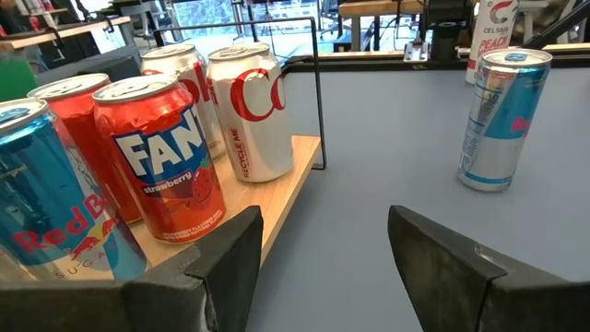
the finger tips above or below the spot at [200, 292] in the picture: Above.
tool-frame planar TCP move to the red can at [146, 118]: Left 10.5 centimeters / up 2.2 centimeters.
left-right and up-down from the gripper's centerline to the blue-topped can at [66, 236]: Left 13.2 centimeters / down 3.1 centimeters.
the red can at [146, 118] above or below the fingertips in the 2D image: Above.
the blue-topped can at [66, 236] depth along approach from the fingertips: 3.7 centimeters.
